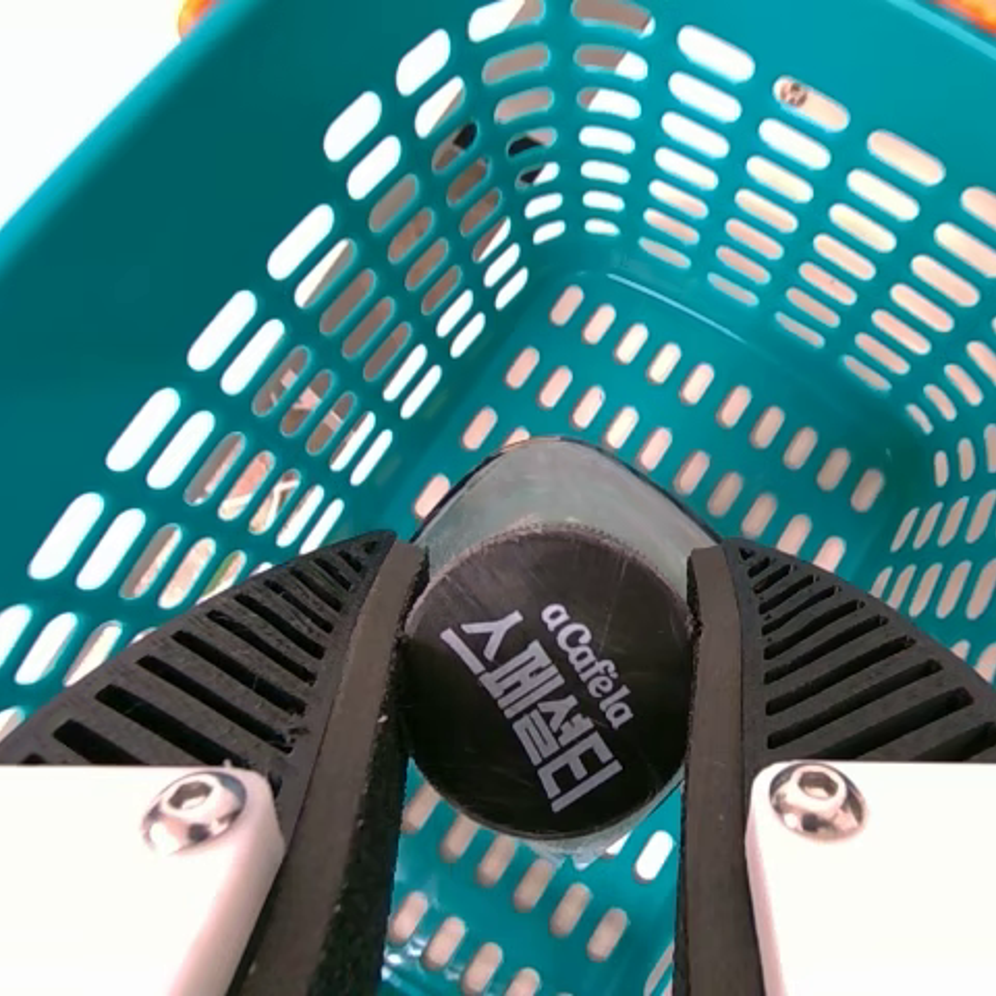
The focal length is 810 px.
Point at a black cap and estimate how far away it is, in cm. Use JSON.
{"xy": [546, 658], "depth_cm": 10.2}
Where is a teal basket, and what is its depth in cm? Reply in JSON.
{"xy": [893, 301], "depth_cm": 30.4}
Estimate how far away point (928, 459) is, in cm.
34.5
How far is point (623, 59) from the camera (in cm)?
26.9
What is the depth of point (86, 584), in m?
0.230
